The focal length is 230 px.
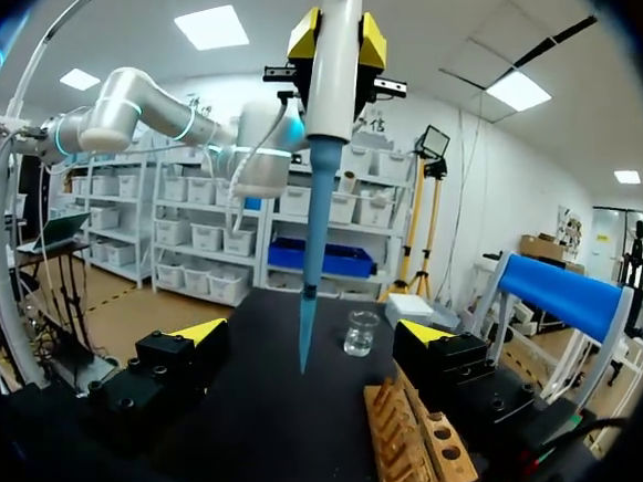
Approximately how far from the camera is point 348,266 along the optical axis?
6.064 ft

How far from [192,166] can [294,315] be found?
91.42 inches

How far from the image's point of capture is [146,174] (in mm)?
2020

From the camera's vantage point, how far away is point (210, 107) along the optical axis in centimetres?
222.9

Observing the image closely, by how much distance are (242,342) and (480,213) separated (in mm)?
2949

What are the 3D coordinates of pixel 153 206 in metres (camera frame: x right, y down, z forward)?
(-1.634, -0.343, 1.829)

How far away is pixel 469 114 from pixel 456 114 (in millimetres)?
236

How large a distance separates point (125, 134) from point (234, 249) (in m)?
1.725

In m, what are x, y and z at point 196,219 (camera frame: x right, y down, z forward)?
(-1.388, -0.242, 2.329)

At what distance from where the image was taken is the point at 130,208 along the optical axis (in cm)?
228.7

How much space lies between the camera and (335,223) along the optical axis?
1.834 meters

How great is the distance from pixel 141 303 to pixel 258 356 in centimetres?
205.8

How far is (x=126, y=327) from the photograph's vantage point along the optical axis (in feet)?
4.114

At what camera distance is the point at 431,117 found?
2.241 meters

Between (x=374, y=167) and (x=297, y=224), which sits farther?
(x=297, y=224)

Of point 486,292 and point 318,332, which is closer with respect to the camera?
point 486,292

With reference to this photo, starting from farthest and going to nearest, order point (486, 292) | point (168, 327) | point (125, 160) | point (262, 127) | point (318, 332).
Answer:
point (125, 160)
point (168, 327)
point (318, 332)
point (486, 292)
point (262, 127)

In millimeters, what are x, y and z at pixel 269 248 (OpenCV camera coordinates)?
(-418, 57, 1850)

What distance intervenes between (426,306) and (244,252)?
1.688 meters

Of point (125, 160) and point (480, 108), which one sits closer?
point (125, 160)

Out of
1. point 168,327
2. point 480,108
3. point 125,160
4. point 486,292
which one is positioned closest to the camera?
point 486,292

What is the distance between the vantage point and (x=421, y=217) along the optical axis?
2327 millimetres

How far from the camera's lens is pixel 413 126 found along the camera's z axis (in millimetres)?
2259
